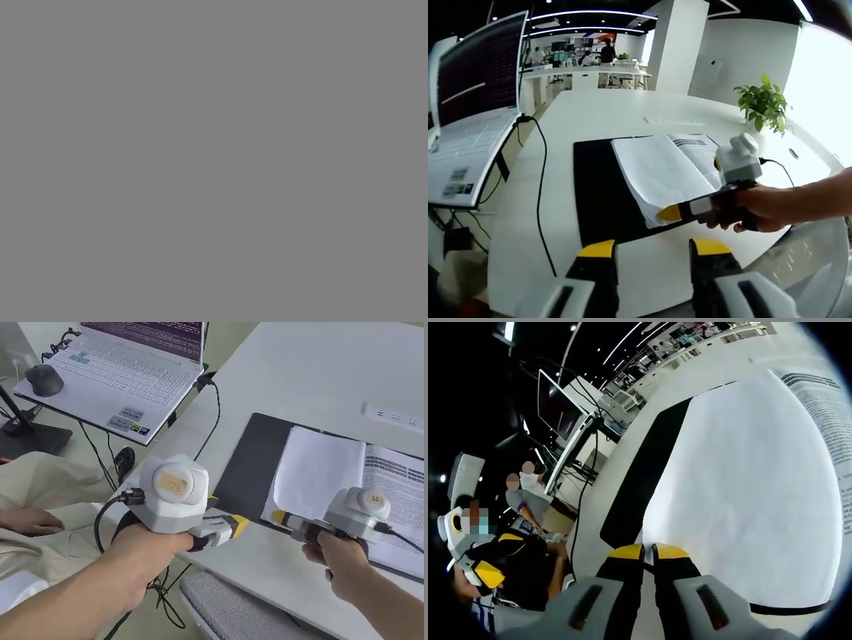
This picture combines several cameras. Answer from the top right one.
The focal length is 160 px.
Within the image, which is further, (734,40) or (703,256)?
(734,40)

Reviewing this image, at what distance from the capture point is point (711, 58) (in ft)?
9.053

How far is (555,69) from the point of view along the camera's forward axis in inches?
95.55

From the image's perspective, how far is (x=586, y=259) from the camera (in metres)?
0.076

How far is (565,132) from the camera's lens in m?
0.493

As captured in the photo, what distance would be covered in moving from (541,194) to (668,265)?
0.913 ft

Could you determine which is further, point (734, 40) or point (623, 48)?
point (623, 48)

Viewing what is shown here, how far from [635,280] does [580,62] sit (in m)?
4.685

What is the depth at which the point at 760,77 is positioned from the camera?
6.231 ft

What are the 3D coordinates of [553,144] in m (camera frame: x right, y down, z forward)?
(-0.261, -0.046, 0.433)

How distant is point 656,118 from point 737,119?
683 mm

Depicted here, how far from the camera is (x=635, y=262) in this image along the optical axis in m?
0.206

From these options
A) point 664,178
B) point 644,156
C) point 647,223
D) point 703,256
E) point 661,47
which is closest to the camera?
point 703,256

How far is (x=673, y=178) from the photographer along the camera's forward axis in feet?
1.209

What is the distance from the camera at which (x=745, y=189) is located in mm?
190

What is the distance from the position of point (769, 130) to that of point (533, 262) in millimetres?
1494

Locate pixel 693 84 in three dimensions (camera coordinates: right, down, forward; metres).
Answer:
(1.257, -1.805, 3.430)

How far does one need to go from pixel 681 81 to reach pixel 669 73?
0.330 m

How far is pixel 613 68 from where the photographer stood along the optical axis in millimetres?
2599

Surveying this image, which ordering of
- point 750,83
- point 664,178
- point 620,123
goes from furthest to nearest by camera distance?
1. point 750,83
2. point 620,123
3. point 664,178

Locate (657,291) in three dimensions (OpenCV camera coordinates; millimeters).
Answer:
(20, 188, 170)

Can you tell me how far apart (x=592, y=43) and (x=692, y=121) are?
195.99 inches

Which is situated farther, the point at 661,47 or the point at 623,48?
the point at 623,48
